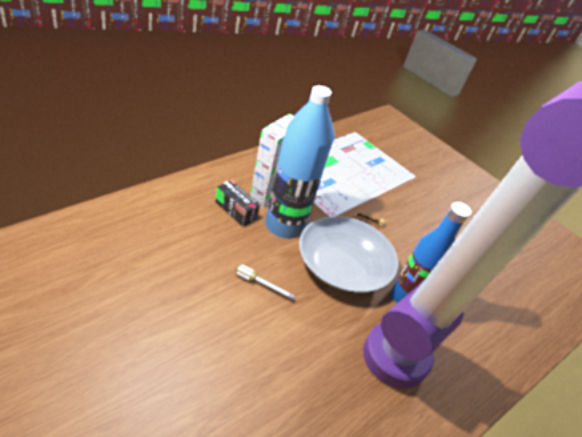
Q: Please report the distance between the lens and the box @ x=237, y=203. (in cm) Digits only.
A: 96.5
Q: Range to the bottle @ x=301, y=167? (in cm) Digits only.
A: 86.2
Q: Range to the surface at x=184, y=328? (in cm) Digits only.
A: 78.5
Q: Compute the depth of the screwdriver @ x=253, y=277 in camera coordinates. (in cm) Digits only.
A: 87.3
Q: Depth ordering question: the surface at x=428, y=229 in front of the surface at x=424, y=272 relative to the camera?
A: No
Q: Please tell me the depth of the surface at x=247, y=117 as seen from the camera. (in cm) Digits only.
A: 268.5
